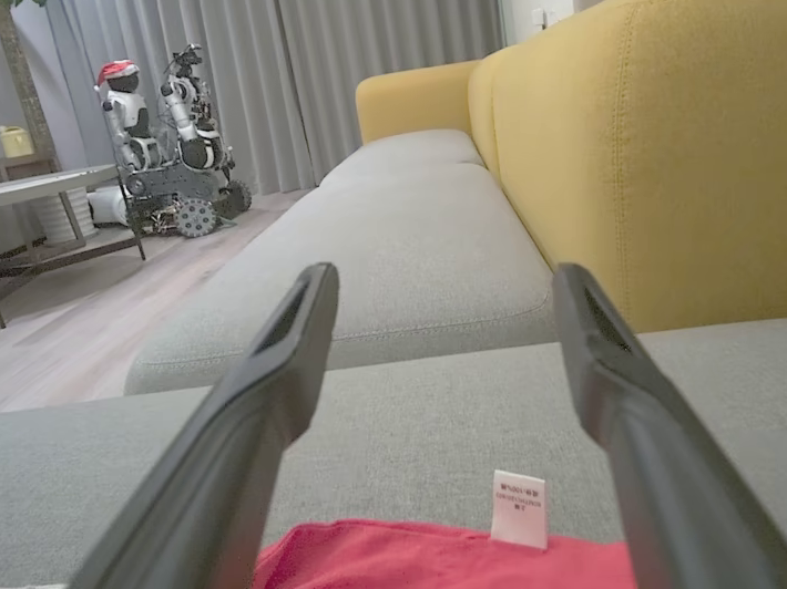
### Would the white label go between two walls 1 cm apart?
no

### Which sits in front relative to the camera, the yellow backrest at <691, 111> or the white label?
white label

